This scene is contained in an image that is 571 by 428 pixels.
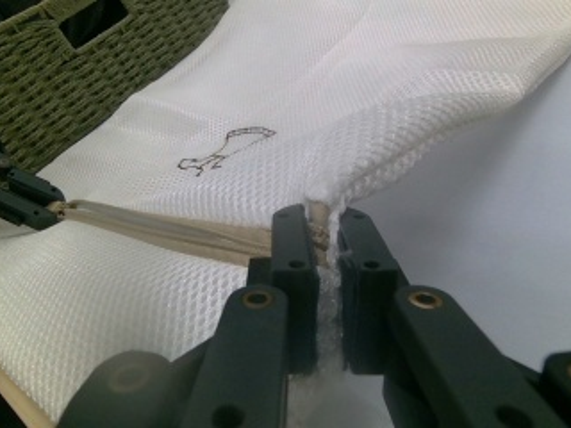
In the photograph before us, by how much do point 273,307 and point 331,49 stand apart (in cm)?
38.4

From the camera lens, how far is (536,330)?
0.180 m

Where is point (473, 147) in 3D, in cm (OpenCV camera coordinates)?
(12.8, -4.6, 26.3)

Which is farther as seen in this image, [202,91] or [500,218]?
[202,91]

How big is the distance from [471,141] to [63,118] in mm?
382

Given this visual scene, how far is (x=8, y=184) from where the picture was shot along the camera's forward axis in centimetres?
27.7

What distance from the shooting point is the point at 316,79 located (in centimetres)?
36.8

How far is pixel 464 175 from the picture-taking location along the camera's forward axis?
25.0 centimetres

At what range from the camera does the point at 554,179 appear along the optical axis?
23.0cm

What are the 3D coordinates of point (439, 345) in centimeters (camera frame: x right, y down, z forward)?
(2.3, 2.0, 5.9)

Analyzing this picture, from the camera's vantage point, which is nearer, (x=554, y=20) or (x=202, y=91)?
(x=554, y=20)

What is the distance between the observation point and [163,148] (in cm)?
35.4

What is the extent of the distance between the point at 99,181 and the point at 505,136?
0.327 metres

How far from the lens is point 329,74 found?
369mm

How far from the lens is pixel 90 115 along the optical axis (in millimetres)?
414

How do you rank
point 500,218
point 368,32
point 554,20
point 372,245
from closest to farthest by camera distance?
point 372,245, point 500,218, point 554,20, point 368,32

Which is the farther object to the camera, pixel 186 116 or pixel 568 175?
pixel 186 116

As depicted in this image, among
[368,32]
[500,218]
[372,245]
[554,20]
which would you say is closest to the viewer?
[372,245]

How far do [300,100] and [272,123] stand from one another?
3.8 cm

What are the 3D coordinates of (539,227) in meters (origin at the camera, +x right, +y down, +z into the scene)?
(0.140, 0.007, 0.213)

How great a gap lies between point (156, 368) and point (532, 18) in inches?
16.09

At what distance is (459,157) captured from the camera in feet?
0.856

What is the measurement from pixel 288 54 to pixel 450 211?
268 millimetres
